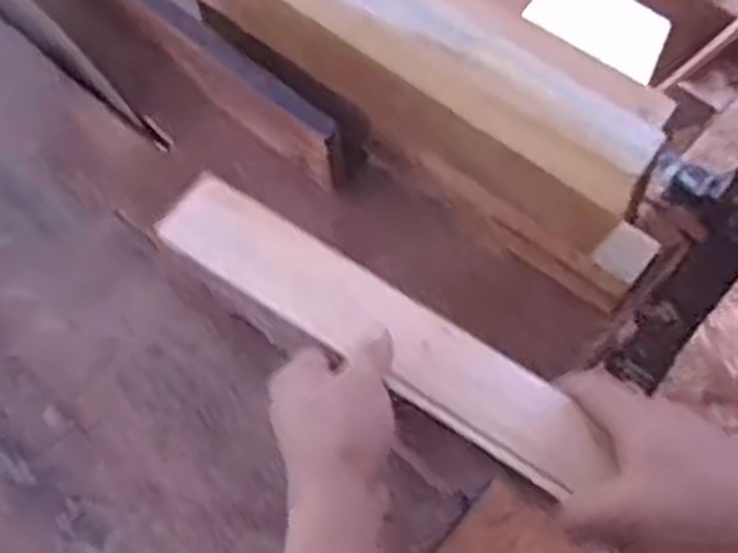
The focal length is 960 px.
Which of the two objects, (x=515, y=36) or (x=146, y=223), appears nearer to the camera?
(x=515, y=36)

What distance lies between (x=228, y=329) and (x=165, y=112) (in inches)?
7.46

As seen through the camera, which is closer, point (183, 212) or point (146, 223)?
point (183, 212)

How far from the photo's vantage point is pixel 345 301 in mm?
636

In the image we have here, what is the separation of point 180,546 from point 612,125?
406 millimetres

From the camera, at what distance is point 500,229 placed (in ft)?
2.27

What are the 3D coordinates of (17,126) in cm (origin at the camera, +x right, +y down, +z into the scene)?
(-29.0, -12.4, 77.7)

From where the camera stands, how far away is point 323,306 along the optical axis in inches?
24.99

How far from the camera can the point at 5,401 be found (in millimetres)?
691

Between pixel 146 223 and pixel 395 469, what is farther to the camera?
pixel 146 223

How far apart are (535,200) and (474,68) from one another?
0.341 ft

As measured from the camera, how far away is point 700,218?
70.4 centimetres

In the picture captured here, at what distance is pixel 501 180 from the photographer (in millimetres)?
689

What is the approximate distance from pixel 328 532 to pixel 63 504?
264mm

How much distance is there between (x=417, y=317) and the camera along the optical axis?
2.076 ft

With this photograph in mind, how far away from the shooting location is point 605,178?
64.0 cm

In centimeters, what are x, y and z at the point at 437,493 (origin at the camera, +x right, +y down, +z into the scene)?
(4.7, 15.0, 66.1)

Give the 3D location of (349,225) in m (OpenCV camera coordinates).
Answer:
(-0.015, -0.039, 0.733)

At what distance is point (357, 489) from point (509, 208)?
25.9 cm

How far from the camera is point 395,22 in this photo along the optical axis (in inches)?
26.14

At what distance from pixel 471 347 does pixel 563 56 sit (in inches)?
8.45
